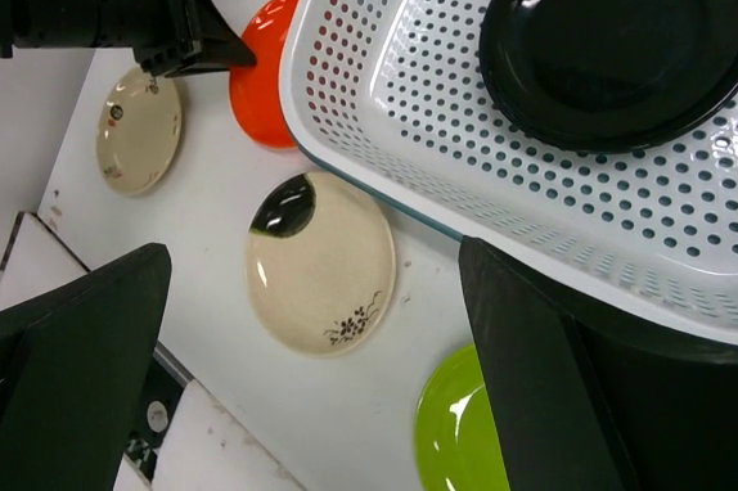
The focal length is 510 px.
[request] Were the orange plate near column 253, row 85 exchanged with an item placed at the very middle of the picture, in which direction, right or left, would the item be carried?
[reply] Left
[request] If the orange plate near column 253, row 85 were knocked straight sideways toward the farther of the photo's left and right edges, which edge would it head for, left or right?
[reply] Right
